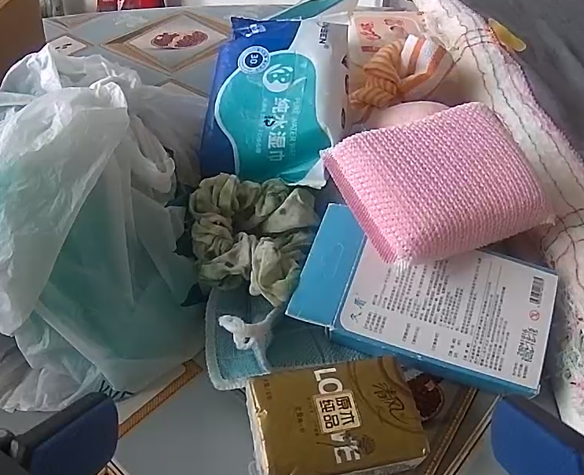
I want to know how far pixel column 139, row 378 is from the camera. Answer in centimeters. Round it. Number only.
36
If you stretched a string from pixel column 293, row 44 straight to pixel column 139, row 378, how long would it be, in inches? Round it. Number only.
11
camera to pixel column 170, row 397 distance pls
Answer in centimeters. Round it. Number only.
36
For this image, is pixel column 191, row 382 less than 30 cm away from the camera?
No
